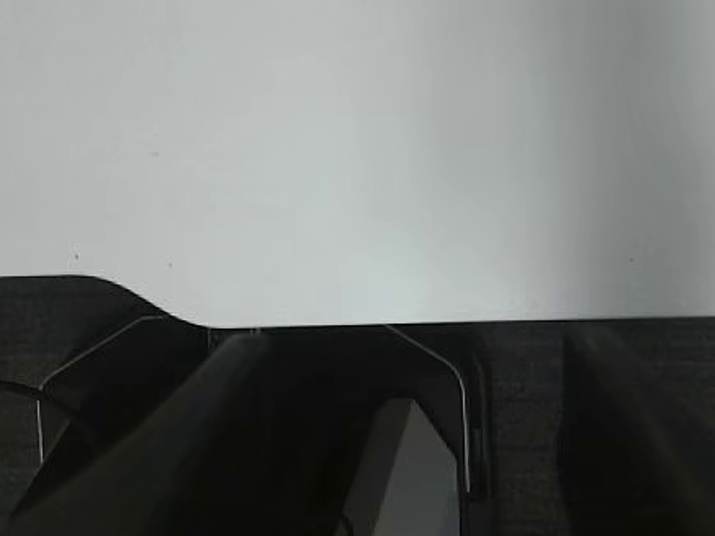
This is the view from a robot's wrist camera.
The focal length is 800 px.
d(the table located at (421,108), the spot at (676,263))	12 cm.
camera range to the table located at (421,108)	31 cm.
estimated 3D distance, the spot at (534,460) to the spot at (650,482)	92 cm.
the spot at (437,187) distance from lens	32 cm.
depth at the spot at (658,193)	30 cm.
